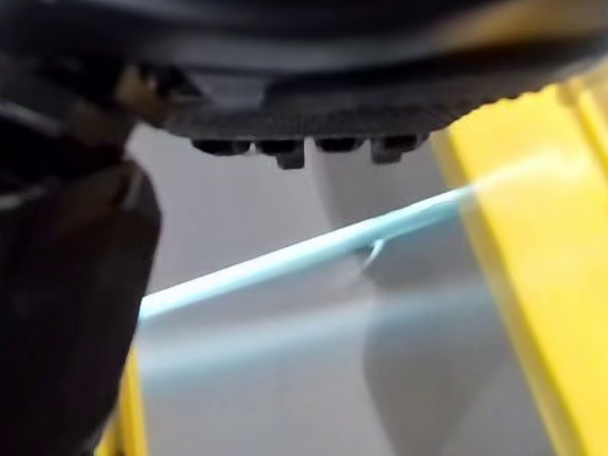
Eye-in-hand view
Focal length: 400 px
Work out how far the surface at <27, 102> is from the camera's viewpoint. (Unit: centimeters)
approx. 5.0cm
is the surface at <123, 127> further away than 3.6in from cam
no
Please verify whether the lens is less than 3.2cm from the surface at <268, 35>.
no
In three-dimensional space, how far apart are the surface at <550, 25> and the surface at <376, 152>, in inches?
approx. 1.9in
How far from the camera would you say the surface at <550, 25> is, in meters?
approx. 0.054m
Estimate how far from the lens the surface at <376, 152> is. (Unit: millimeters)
approx. 99mm
